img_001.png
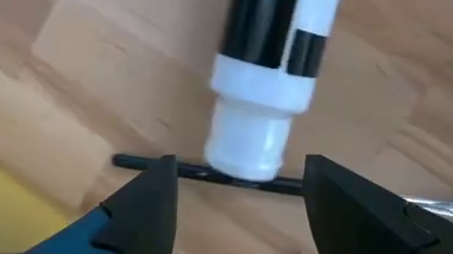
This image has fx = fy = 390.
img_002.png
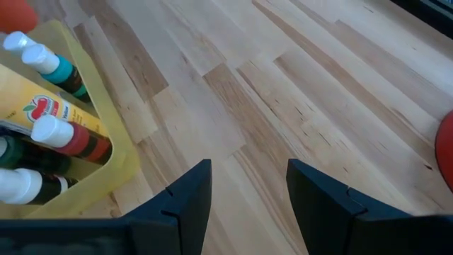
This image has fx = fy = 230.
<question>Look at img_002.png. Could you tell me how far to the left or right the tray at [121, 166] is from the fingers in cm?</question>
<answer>left by 12.9 centimeters</answer>
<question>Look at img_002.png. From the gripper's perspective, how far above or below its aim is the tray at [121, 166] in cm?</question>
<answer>down by 7.1 centimeters</answer>
